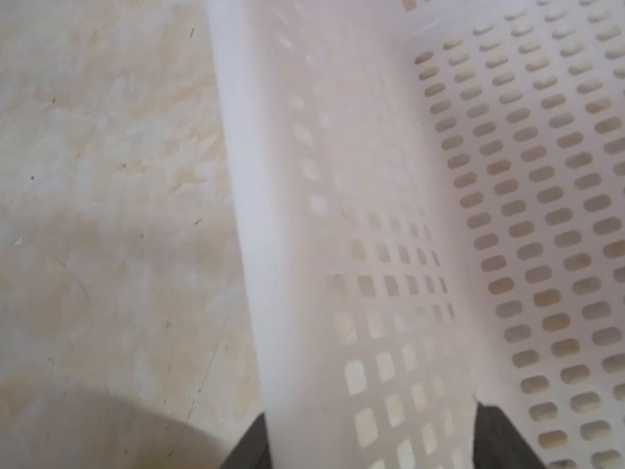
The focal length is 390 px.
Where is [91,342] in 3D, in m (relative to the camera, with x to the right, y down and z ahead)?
(-0.133, 0.062, 0.269)

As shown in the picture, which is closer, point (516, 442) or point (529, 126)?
point (516, 442)

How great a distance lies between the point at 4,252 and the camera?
0.325m

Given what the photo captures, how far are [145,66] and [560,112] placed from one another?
0.901 feet

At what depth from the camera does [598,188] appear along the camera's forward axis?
0.483 ft

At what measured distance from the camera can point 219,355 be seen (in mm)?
224

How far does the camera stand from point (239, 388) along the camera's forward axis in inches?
8.45

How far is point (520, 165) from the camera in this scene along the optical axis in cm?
16.3

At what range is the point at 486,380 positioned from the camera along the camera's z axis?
153mm

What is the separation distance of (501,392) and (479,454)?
0.080 m

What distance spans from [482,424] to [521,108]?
138 millimetres

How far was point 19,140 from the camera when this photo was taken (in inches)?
13.62

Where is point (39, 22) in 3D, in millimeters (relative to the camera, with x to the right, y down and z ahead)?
(-228, -169, 369)

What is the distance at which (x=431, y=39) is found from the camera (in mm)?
191

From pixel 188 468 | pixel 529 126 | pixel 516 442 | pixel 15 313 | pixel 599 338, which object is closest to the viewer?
pixel 516 442

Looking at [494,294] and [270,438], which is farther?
[494,294]

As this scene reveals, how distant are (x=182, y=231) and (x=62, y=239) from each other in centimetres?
10.2

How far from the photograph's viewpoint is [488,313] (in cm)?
16.0

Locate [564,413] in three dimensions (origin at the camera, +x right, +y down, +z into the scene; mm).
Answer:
(101, 66, 143)

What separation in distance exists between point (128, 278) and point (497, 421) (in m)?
0.238

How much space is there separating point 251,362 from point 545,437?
5.59 inches

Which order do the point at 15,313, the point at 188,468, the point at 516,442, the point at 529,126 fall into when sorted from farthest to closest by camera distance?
the point at 15,313, the point at 188,468, the point at 529,126, the point at 516,442
